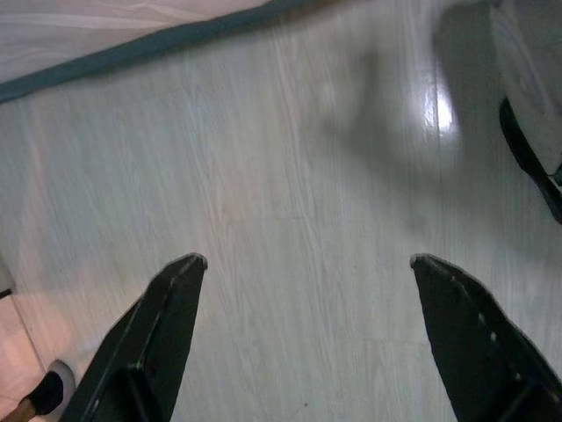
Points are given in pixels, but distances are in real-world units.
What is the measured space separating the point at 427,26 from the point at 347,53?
0.319 feet

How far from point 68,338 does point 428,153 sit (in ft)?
3.15

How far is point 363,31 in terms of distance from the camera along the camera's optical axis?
0.45m

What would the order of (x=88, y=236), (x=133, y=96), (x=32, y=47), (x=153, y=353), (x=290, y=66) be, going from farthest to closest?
(x=88, y=236) > (x=133, y=96) > (x=290, y=66) > (x=32, y=47) > (x=153, y=353)

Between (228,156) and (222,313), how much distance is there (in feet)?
0.99

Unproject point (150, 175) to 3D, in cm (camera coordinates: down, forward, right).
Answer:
(-6.3, 65.5, -24.1)

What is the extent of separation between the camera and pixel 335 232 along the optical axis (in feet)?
1.77

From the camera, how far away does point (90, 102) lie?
66.9 centimetres

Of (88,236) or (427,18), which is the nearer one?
(427,18)

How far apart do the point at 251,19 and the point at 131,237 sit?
18.69 inches

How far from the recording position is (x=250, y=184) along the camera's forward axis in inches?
22.59

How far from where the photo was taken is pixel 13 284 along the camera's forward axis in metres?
0.97

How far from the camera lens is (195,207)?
633 millimetres

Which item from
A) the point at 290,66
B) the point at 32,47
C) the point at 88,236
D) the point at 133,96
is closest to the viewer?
the point at 32,47

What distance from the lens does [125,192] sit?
0.70 meters

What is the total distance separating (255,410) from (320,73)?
63.4 cm

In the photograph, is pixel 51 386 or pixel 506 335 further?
pixel 51 386

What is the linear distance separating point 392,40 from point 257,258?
0.38 m

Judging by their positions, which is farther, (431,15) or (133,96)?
(133,96)

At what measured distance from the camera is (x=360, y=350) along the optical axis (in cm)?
58.0

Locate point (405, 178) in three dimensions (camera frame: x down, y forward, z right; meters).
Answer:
(-0.043, 0.478, 0.162)

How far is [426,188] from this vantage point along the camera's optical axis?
47.0cm

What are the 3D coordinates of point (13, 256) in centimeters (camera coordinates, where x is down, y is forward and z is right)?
(11.9, 93.3, -69.8)
